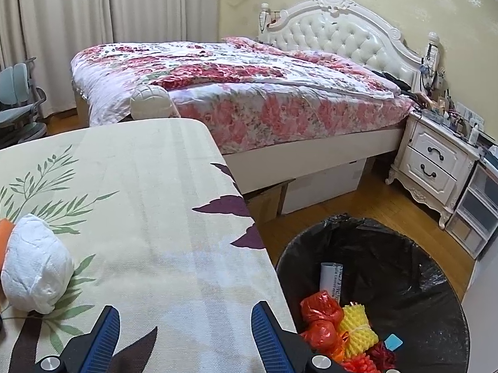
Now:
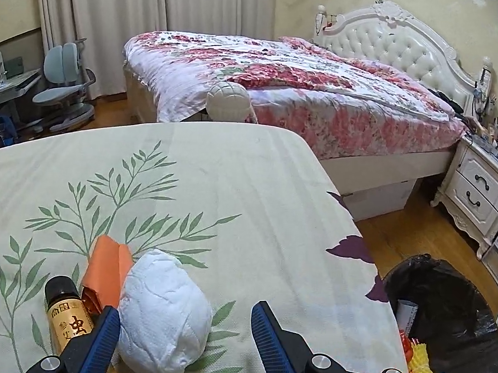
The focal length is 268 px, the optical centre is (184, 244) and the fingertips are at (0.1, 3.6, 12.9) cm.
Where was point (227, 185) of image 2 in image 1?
[114, 171]
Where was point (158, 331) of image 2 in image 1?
[29, 267]
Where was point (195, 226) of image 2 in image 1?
[79, 205]
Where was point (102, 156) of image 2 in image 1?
[23, 163]
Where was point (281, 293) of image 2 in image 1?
[137, 246]
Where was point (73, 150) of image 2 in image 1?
[1, 163]
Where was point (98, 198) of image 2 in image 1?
[14, 196]
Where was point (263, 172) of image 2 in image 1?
[150, 157]
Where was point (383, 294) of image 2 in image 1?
[256, 242]
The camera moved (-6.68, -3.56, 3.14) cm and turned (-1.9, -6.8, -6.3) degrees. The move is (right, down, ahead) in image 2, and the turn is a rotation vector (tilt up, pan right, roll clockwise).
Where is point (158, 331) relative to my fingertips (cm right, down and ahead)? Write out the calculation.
In image 1: (29, 267)
Lens distortion: too large to triangulate
Depth ≈ 10.5 cm
Right of the camera ≈ -1.1 cm
Down from the camera ≈ 3.6 cm
Offset = (right, down, depth) - fingertips = (-1.1, 3.6, 10.5) - (0.1, 3.6, 12.9) = (-1.2, 0.0, -2.4) cm
If I closed now, would that point be between the fingertips? yes
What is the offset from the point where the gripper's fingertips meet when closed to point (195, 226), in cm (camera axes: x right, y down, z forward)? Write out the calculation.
In image 1: (79, 205)
Lens distortion: too large to triangulate
Depth ≈ 18.9 cm
Right of the camera = (x - centre x) · depth / focal length = (195 - 184) · 18.9 / 268 = 0.8 cm
Down from the camera = (y - centre y) · depth / focal length = (226 - 244) · 18.9 / 268 = -1.3 cm
Offset = (right, down, depth) - fingertips = (0.8, -1.3, 18.9) - (0.1, 3.6, 12.9) = (0.7, -4.9, 6.0) cm
If I closed now, would that point be between the fingertips? no
